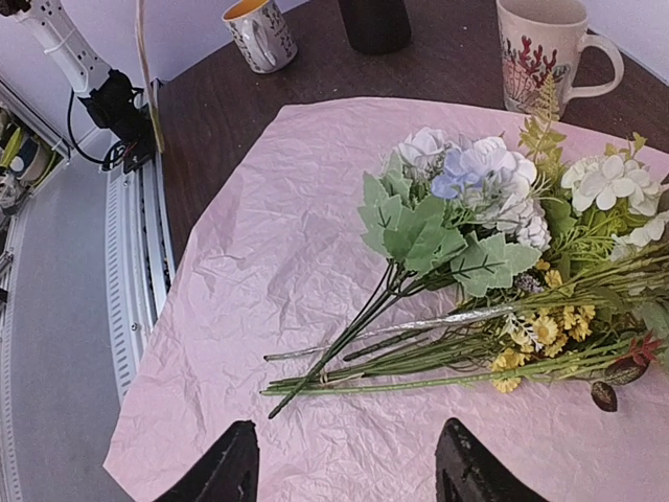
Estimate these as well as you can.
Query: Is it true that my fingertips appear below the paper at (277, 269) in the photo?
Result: Yes.
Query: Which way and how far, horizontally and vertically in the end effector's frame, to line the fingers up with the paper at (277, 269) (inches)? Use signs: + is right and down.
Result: (-2.5, 2.8)
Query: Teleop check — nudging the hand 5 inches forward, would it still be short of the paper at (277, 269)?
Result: Yes.
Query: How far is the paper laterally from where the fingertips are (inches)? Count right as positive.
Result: -2.5
